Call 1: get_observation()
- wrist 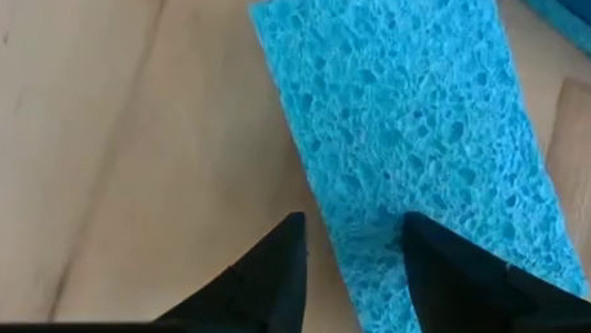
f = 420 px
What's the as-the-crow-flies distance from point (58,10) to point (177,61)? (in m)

0.035 m.

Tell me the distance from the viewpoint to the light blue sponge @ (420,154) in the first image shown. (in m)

0.107 m.

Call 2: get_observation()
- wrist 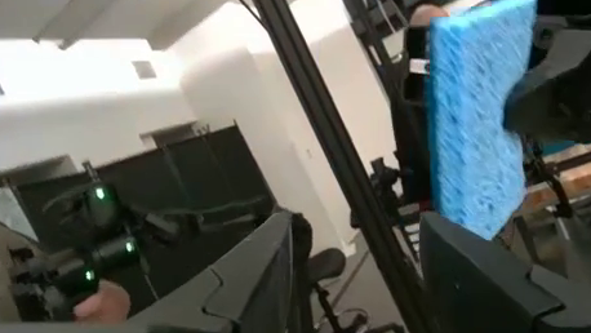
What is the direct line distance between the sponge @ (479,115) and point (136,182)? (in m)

2.940 m.

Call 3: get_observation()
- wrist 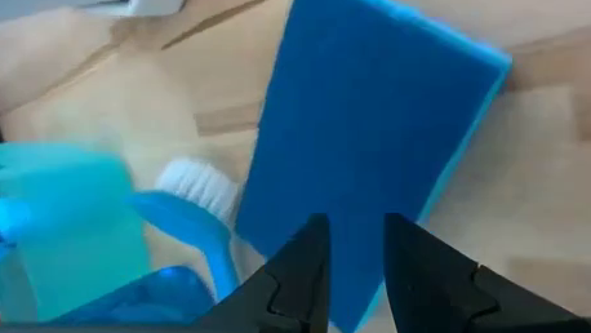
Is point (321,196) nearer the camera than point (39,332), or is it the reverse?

Point (39,332).

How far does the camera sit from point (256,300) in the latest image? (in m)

0.064 m.

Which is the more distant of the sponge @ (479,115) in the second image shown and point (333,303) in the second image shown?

Point (333,303) in the second image shown.

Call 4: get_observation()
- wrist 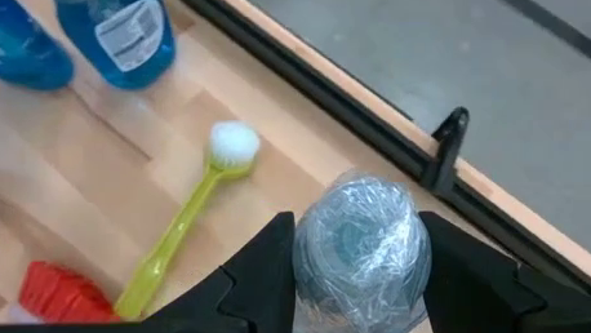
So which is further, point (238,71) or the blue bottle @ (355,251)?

Point (238,71).

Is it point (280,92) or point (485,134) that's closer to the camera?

Point (280,92).

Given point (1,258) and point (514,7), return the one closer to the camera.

Point (1,258).

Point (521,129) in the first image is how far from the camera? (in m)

0.107 m.

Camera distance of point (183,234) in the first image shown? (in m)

0.120 m.

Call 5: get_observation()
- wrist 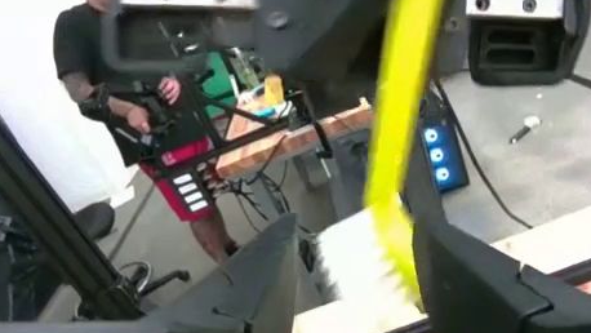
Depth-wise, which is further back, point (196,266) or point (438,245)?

Point (196,266).

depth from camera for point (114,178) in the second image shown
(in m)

2.774 m.

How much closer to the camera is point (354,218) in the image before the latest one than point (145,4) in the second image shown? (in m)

3.772 m.

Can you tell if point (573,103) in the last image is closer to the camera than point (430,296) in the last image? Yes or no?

No.

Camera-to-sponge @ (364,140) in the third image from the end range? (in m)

0.117 m.

